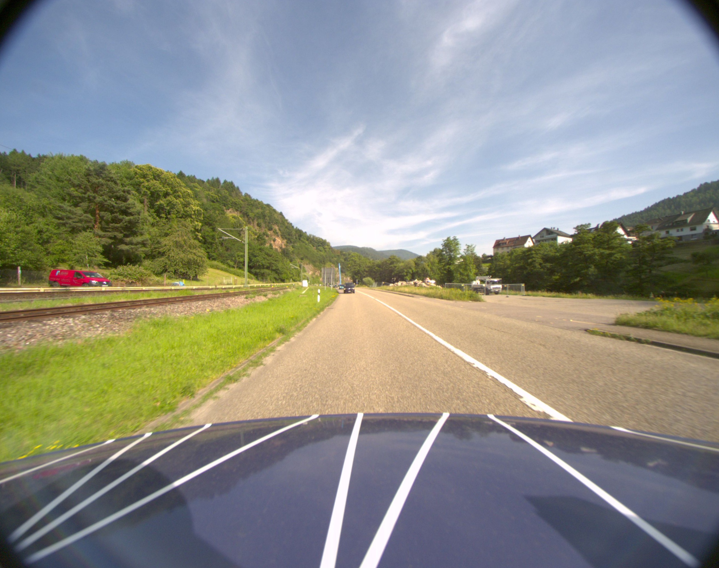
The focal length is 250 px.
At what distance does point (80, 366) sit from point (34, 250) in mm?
34992

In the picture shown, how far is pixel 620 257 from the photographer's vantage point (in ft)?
235

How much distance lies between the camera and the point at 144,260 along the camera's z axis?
5331cm

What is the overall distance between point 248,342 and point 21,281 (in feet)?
107

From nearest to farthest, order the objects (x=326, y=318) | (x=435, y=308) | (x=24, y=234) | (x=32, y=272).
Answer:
(x=326, y=318) → (x=435, y=308) → (x=24, y=234) → (x=32, y=272)

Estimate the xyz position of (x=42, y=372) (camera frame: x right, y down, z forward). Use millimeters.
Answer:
(-5456, 1529, 4374)

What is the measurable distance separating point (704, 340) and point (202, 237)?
3524 inches

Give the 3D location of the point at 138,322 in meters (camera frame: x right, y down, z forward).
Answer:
(-6.53, 1.15, 7.51)

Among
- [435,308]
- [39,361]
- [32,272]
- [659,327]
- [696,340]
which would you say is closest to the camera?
[39,361]

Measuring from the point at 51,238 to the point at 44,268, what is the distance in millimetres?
7254

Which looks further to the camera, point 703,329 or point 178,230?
point 178,230

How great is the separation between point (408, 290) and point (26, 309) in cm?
3412

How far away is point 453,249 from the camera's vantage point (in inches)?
2641

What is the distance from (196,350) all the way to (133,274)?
34.5 m

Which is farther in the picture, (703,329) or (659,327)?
(659,327)

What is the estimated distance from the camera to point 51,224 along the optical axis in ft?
108

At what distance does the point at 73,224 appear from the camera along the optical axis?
36.8 metres

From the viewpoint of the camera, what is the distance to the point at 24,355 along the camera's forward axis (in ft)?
15.4

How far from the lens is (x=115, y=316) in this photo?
7.93m

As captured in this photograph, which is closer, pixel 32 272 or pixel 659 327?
pixel 659 327

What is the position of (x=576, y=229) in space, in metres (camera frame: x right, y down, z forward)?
(62.35, -15.52, 72.49)

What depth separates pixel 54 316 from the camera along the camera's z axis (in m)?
7.85

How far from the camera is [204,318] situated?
996 centimetres
